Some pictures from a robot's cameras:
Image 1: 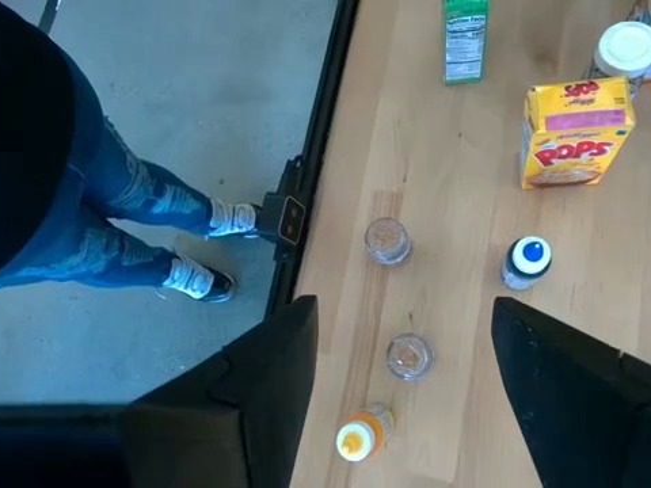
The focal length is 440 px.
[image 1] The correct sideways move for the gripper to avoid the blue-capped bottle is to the left.
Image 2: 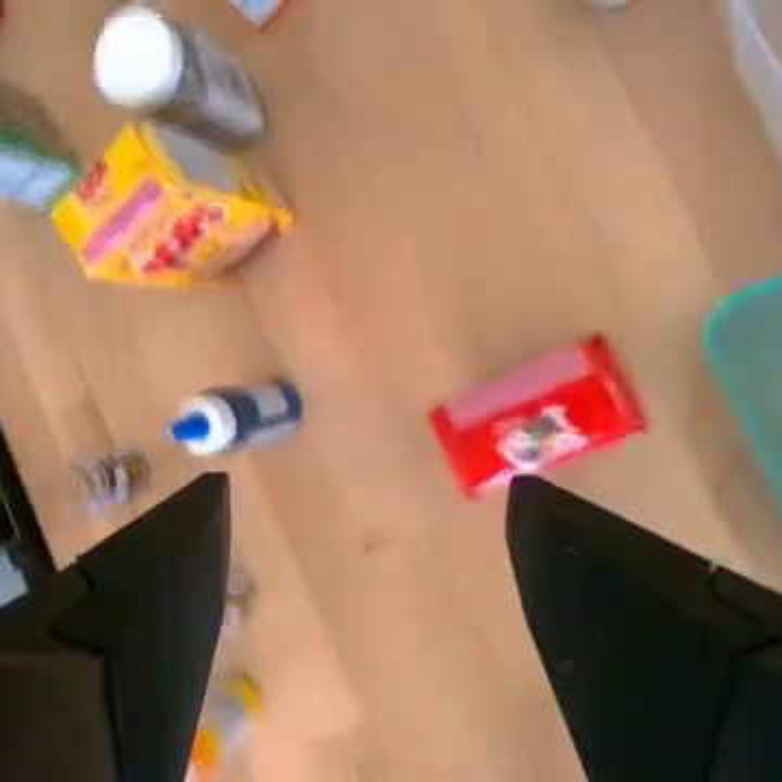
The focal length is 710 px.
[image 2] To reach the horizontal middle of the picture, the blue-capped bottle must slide right.
